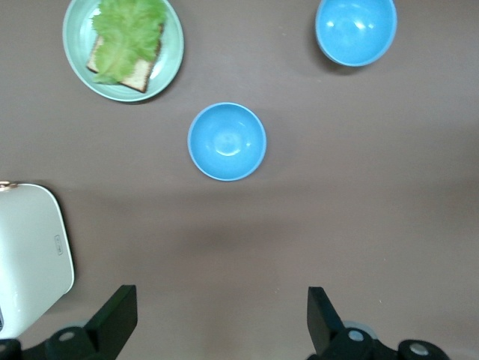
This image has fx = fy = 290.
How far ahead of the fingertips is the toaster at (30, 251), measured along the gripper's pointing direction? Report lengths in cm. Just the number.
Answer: 28.3
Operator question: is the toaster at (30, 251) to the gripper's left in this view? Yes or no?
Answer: Yes
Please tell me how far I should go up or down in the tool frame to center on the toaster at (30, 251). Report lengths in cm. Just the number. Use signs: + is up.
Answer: -7.0
